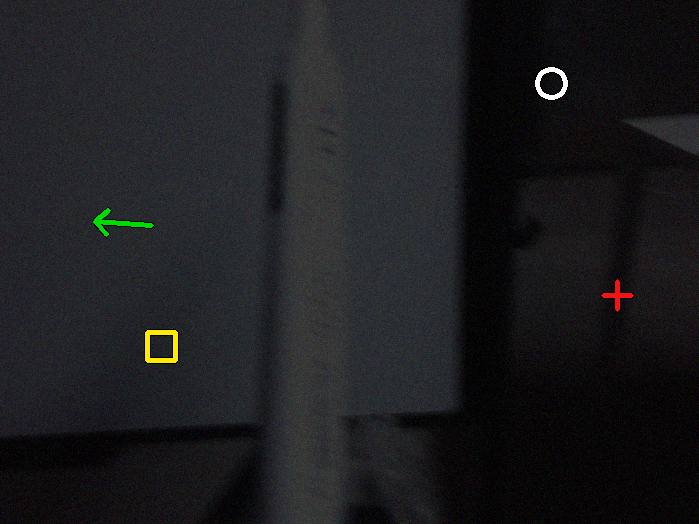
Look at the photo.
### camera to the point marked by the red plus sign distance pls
About 123.6 cm.

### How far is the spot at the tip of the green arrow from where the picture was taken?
About 37.6 cm.

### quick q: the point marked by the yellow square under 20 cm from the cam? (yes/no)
No.

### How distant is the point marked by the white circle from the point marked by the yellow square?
About 286.9 cm.

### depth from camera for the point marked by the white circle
About 277.9 cm.

